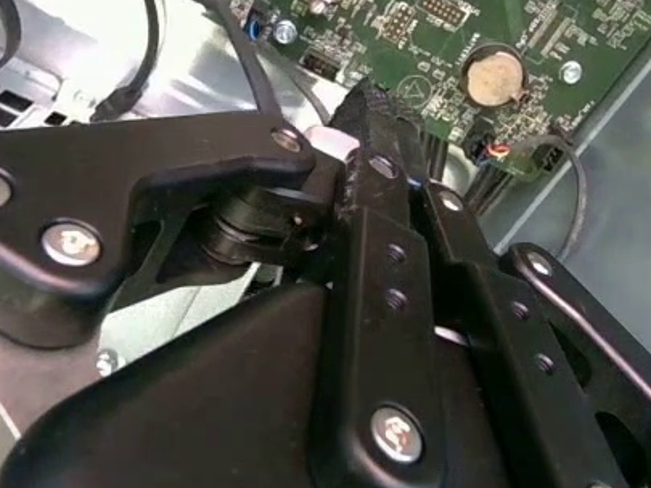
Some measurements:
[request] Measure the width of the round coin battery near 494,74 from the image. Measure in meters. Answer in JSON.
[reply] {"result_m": 0.022}
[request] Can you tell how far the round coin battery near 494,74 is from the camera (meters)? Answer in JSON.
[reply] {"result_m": 0.218}
